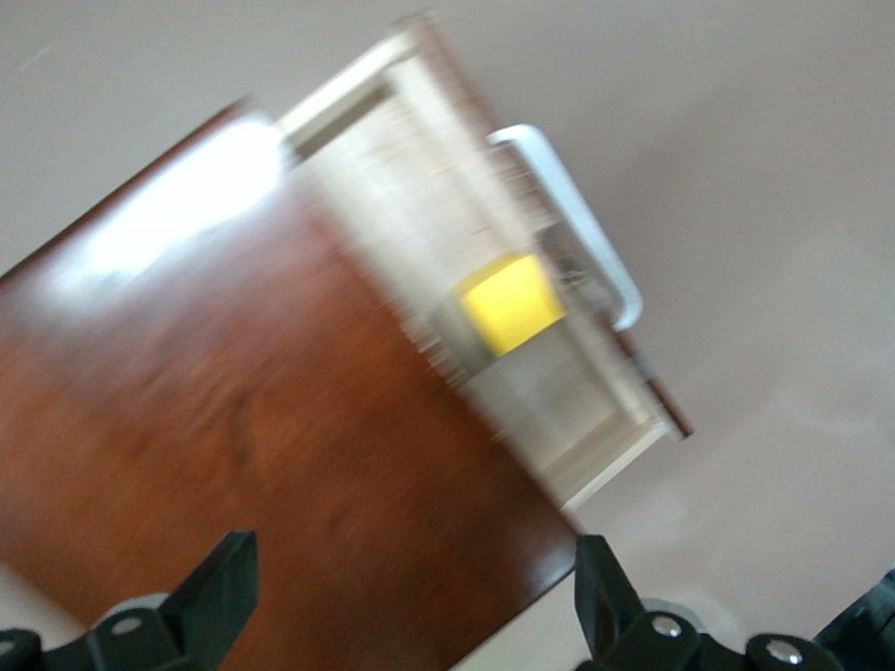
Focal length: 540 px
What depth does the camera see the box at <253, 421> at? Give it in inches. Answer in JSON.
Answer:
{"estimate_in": 11.7}
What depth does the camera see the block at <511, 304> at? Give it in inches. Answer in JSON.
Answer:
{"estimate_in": 14.1}
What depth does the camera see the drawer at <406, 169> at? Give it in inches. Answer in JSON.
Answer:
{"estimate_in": 14.6}
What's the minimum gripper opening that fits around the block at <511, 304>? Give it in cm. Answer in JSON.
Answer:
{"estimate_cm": 5.9}
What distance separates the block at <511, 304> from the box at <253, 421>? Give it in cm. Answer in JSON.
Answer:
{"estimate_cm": 17.4}
